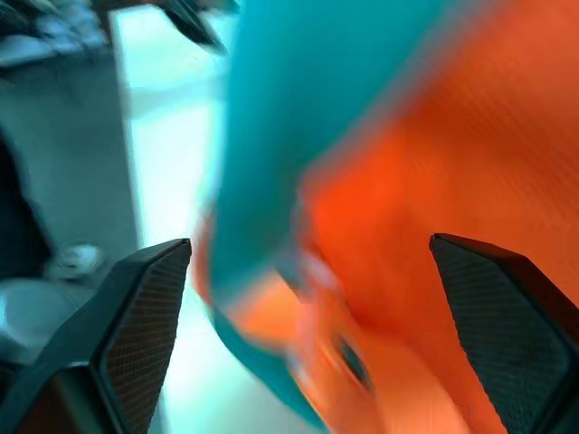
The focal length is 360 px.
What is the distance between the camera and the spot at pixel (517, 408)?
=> It's roughly 6.8cm from the lens.
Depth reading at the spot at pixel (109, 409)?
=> Roughly 5.8cm from the viewpoint.
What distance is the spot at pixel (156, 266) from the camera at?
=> Close to 7.7cm.
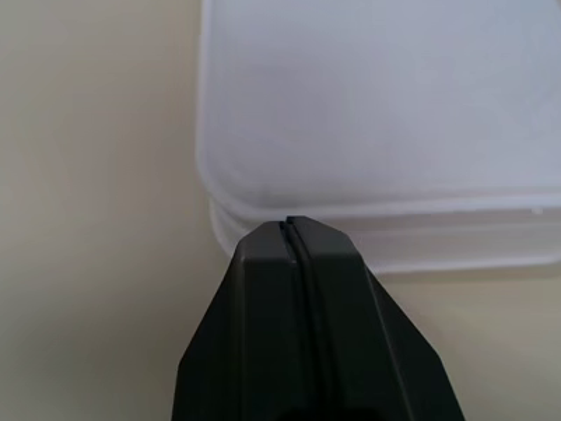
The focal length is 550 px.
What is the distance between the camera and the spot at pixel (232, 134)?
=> It's roughly 10.4cm from the lens.
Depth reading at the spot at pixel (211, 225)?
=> Roughly 11.9cm from the viewpoint.
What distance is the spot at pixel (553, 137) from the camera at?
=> Close to 10.6cm.
